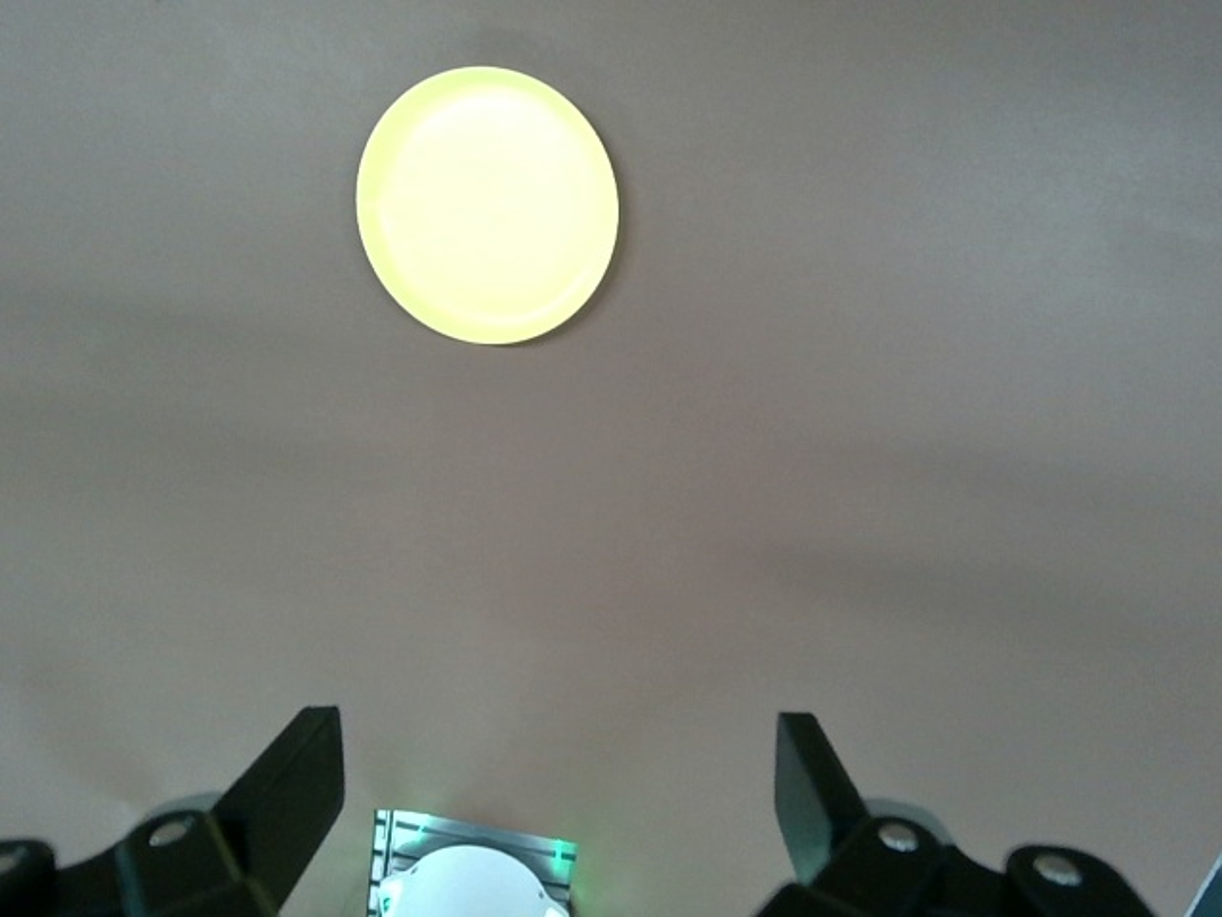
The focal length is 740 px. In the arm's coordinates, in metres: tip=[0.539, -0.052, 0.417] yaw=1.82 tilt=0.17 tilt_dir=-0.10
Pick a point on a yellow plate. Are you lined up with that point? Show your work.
Yellow plate: pixel (487, 203)
Spot straight below the gripper: (628, 388)
Gap right in the image ~ -0.099 m
Gap up in the image ~ 0.136 m
Image right, in the arm's axes = (cos(yaw), sin(yaw)) = (cos(1.82), sin(1.82)) = (-0.247, 0.969)
Image up, in the arm's axes = (-sin(yaw), cos(yaw)) = (-0.969, -0.247)
Move = gap right * image right + gap up * image up = -0.099 * (-0.247, 0.969) + 0.136 * (-0.969, -0.247) = (-0.107, -0.130) m
New position = tip + move = (0.539, -0.052) + (-0.107, -0.130) = (0.432, -0.182) m
Length of the move = sqrt((-0.107)**2 + (-0.130)**2) = 0.168 m
Lined up (within 0.02 m)? 0.168 >= 0.02, so no
